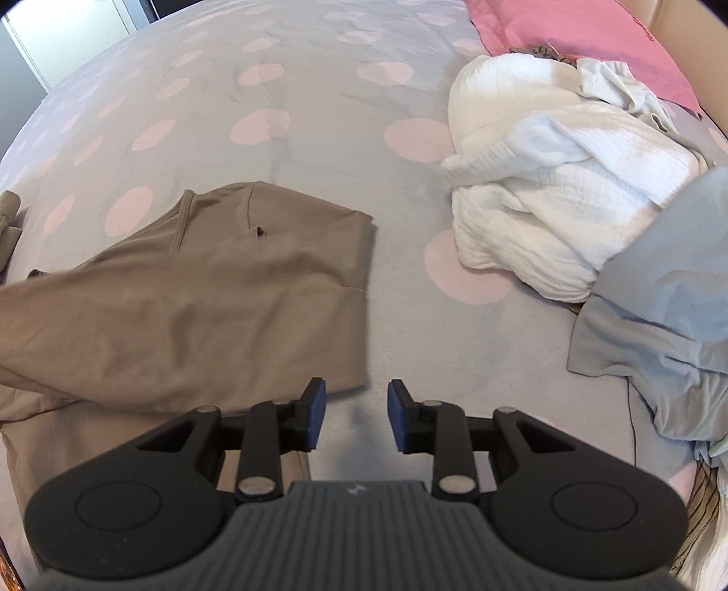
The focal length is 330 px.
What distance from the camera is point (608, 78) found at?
218 mm

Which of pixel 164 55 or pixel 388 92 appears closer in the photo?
pixel 388 92

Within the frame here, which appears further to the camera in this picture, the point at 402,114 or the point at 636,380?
the point at 402,114

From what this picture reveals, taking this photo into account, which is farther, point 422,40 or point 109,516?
point 422,40

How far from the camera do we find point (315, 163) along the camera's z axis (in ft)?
1.04

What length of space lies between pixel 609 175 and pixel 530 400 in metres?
0.17

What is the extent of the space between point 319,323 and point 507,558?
0.693 feet

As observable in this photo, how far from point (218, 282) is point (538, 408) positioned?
0.859 ft

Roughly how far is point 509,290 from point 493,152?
104 millimetres

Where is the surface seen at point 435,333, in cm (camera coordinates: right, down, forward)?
(5.5, 2.0, 23.8)

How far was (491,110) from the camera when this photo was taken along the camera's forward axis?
0.938ft

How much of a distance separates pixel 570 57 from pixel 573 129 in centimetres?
37.7

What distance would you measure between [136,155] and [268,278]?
33.0 cm

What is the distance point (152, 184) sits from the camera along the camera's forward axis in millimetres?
339

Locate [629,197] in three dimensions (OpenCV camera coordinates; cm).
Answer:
(19.4, -7.7, 17.7)

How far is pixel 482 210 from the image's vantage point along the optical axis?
0.23 m

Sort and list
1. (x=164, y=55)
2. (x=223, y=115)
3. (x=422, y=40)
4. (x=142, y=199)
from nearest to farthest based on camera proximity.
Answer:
(x=142, y=199) < (x=223, y=115) < (x=422, y=40) < (x=164, y=55)

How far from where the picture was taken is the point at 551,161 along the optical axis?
0.20 m

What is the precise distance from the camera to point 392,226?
0.912 ft

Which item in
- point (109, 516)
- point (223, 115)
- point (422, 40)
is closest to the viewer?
point (109, 516)

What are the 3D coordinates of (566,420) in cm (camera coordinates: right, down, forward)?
(14.9, 8.2, 20.1)

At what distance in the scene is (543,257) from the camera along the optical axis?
8.53 inches

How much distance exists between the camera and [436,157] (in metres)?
0.31
